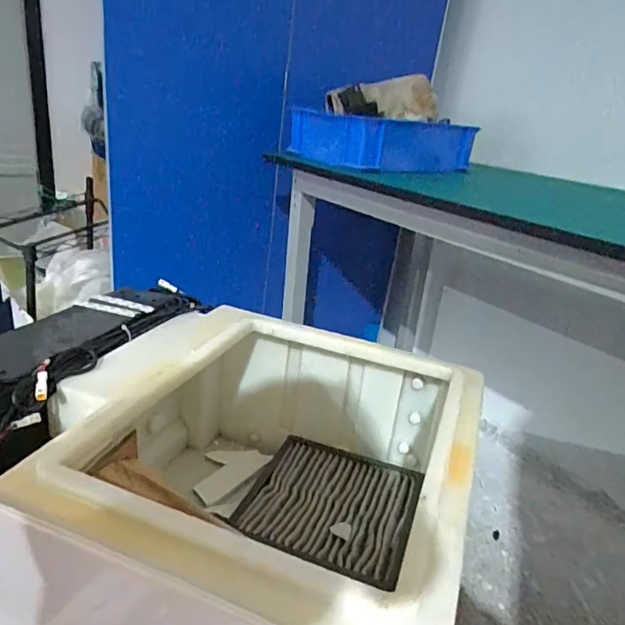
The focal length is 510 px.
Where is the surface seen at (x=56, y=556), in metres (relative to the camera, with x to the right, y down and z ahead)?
(-0.153, 0.146, 0.303)

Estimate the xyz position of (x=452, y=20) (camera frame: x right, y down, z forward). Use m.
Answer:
(0.311, -0.649, 1.125)

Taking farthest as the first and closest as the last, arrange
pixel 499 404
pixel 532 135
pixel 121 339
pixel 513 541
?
pixel 499 404 > pixel 532 135 > pixel 513 541 > pixel 121 339

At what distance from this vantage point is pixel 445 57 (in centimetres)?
120.9

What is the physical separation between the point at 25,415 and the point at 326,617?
30.7 cm

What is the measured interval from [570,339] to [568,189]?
0.439 metres

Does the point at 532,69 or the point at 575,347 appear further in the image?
the point at 575,347

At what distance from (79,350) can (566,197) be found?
41.29 inches

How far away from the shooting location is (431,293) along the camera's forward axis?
1.489m

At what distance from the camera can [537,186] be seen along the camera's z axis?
3.720 feet

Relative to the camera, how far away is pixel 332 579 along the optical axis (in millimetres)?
297

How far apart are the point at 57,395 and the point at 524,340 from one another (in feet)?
4.181

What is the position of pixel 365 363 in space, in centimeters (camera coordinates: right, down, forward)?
(6.7, 6.5, 63.8)

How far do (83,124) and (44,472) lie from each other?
1.996m

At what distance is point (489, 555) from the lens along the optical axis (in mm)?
1095

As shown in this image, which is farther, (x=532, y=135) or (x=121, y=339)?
(x=532, y=135)

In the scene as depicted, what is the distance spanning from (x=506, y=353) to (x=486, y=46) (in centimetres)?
80.8

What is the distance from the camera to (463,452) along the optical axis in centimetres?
44.3

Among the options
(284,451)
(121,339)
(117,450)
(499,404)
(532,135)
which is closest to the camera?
(117,450)

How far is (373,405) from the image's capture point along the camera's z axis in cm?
65.7

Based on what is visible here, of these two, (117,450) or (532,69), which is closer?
(117,450)

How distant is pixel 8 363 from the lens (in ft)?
1.524

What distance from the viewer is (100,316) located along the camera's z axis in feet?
1.906
